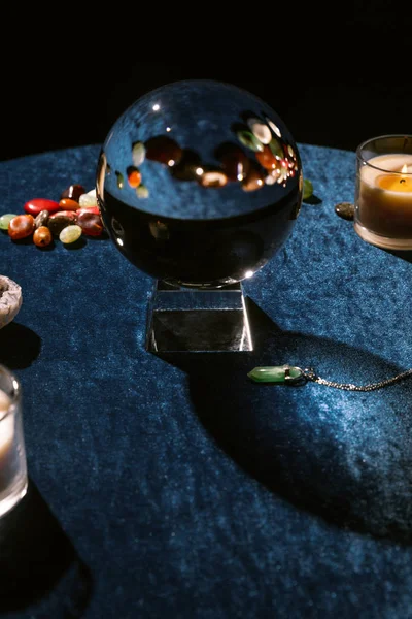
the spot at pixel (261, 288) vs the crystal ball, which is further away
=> the spot at pixel (261, 288)
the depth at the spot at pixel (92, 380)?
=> 76.2 centimetres
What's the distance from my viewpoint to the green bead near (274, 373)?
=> 75.9 centimetres
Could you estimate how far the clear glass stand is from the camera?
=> 81.5 centimetres
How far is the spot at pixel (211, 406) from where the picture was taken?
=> 74.2 centimetres
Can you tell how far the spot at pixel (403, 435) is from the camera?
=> 72.3 centimetres
